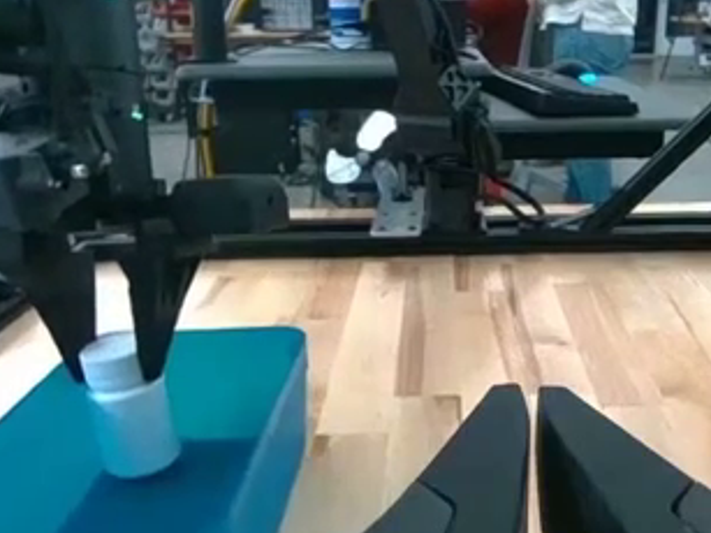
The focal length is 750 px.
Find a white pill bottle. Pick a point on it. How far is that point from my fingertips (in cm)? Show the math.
Where the fingertips would meet: pixel (532, 419), depth ≈ 11.0 cm
White pill bottle: pixel (135, 415), depth ≈ 39.0 cm
Ahead = object depth − fingertip depth = 39.0 − 11.0 = 28.0 cm
Right of the fingertips ≈ -18.1 cm
Down from the fingertips ≈ 4.8 cm
Distance = √(ahead² + right² + down²) = √(28.0² + (-18.1)² + 4.8²) = 33.7 cm
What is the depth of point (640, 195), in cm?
79.7
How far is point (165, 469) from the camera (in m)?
0.405
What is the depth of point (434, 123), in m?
0.690
